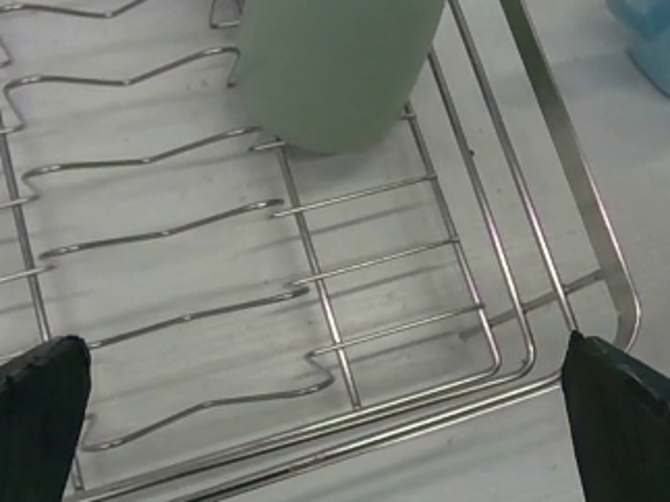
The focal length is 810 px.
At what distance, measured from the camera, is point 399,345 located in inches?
13.92

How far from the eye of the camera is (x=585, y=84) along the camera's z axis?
0.403m

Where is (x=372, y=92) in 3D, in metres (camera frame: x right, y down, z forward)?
(0.014, -0.058, 0.297)

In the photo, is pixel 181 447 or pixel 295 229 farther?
pixel 295 229

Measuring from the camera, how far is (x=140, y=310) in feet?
1.129

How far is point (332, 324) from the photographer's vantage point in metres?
0.352

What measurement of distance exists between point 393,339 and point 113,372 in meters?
0.119

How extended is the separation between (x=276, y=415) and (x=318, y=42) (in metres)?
0.154

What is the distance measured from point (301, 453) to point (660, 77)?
25.2cm

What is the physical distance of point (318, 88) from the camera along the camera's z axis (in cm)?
29.9

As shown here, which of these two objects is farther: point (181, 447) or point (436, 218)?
point (436, 218)

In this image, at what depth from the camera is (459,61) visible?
0.397m

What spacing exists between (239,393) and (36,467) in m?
0.213

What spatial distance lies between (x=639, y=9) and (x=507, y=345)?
16.0 cm

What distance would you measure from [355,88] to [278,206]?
0.088 m

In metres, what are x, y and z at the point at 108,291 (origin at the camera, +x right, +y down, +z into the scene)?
(-0.095, 0.017, 0.345)

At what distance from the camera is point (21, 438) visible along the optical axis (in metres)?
0.124

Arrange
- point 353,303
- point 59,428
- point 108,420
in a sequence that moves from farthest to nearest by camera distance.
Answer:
point 353,303, point 108,420, point 59,428

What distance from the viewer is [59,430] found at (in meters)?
0.138

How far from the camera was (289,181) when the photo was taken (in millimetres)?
366

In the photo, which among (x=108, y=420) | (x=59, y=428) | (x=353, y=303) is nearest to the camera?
(x=59, y=428)

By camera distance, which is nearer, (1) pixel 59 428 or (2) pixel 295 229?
(1) pixel 59 428

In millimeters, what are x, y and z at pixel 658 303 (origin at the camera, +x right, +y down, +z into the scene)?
(152, 25, 373)
